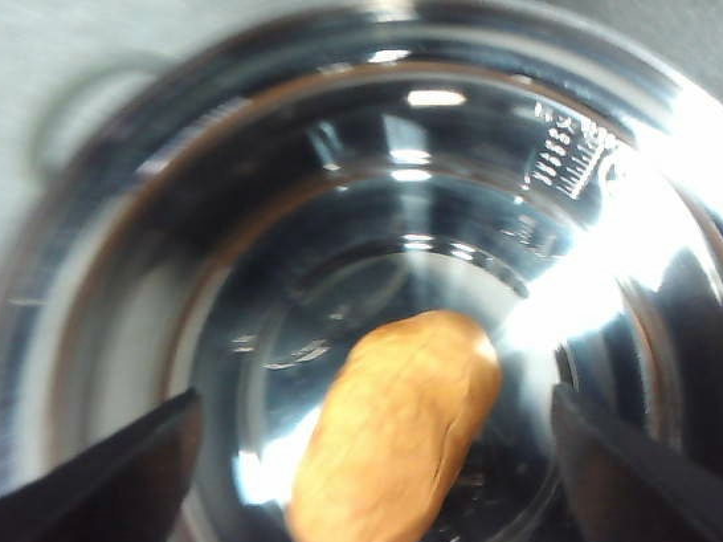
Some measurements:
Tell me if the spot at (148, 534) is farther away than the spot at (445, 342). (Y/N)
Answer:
N
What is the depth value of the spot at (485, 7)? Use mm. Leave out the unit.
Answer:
172
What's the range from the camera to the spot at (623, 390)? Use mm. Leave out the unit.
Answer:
221
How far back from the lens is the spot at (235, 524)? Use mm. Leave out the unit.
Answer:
237
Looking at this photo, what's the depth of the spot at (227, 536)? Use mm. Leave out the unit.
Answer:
234
